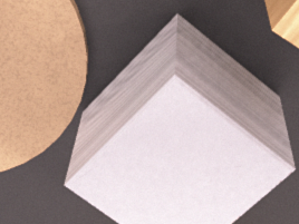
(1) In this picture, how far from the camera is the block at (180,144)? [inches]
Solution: about 8.7 in
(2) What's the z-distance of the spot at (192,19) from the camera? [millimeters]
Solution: about 249 mm
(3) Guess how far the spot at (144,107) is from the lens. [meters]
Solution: about 0.215 m
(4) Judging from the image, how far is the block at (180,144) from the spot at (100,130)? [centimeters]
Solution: about 2.9 cm
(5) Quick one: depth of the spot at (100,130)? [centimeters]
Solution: about 23.6 cm
